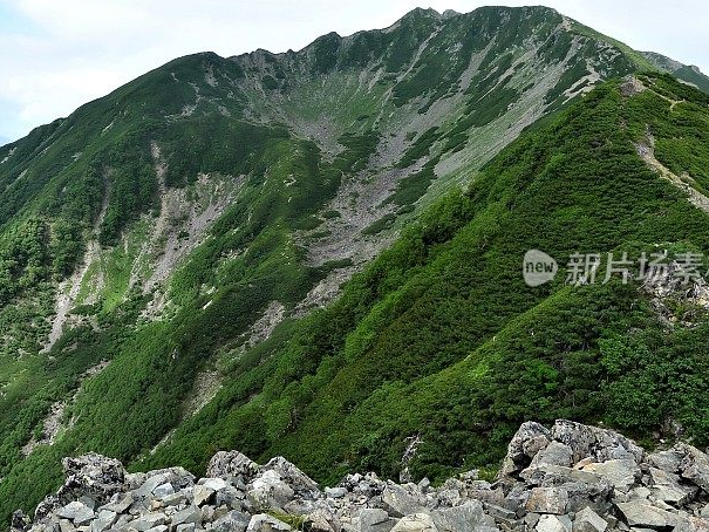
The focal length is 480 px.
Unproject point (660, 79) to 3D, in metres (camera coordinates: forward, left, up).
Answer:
(60.02, -35.55, 21.84)

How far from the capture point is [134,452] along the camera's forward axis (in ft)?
211

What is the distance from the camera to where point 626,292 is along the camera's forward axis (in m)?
30.1

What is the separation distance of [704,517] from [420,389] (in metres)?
21.3

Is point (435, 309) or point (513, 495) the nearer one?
point (513, 495)

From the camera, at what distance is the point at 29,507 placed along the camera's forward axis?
6147 cm

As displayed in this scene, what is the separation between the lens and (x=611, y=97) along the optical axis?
173 ft

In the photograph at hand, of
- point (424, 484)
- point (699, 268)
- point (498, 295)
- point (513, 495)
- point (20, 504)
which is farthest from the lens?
point (20, 504)

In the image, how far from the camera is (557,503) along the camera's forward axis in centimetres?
1406

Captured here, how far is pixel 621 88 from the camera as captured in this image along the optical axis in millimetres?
55418

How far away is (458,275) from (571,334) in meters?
15.2

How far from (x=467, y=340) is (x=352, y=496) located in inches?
862

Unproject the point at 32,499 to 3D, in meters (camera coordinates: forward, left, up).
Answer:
(63.98, 45.20, -32.83)

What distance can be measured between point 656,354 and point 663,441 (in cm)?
488

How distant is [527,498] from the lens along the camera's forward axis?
14.9 metres

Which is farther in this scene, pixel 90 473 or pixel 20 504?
pixel 20 504

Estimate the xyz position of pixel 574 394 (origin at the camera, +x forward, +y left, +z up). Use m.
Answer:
(26.18, -11.34, -6.70)

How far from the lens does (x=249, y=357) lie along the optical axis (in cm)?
6931

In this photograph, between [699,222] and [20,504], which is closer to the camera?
[699,222]

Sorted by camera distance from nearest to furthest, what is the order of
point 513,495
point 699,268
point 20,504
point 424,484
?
point 513,495 → point 424,484 → point 699,268 → point 20,504

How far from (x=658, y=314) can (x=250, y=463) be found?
23245 mm

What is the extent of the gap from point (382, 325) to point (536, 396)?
67.7 feet

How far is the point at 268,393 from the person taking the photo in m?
53.0
